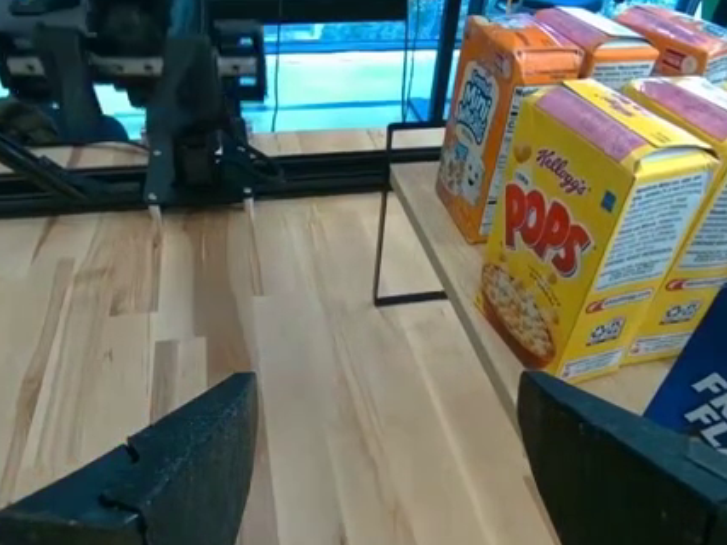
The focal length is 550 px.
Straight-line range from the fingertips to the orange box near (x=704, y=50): 31 centimeters.
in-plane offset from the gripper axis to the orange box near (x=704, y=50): Right by 19 centimeters, up by 8 centimeters.
